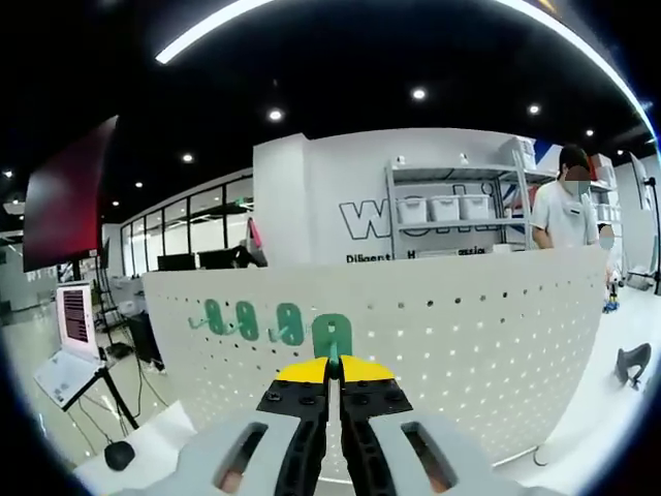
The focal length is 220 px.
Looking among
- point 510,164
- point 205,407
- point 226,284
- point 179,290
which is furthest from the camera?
point 510,164

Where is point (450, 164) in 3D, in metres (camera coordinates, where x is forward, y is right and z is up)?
(1.804, 1.154, 0.900)

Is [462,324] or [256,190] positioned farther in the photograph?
[256,190]

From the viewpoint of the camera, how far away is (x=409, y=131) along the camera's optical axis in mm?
2379

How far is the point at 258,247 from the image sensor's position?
2.525 metres

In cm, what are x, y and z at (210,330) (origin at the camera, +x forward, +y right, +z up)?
(22.9, -15.4, -9.2)

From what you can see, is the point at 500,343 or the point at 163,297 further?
the point at 163,297

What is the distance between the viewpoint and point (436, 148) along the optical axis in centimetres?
231.7

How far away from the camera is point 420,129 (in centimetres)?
234.4

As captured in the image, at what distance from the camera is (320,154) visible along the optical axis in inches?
104.68

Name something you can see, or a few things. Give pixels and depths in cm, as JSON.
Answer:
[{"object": "pegboard", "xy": [465, 331], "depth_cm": 16.4}, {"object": "green hook", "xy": [331, 336], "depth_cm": 12.8}]

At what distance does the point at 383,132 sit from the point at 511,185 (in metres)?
1.878

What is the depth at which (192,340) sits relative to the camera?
241 millimetres

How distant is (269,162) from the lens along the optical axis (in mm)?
2539

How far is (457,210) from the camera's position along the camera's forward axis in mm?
1804

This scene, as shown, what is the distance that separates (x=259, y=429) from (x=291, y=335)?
156 mm

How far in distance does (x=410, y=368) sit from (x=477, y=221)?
6.837ft

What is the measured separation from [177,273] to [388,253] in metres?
2.466
